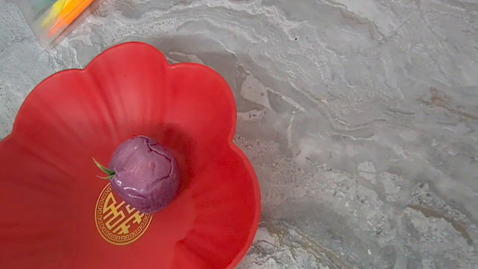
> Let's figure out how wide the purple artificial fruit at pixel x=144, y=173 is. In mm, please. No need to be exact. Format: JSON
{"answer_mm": 50}
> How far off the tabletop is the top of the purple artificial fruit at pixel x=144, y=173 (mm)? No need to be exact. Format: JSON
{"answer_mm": 58}
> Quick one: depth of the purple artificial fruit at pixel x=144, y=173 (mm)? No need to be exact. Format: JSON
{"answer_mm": 245}
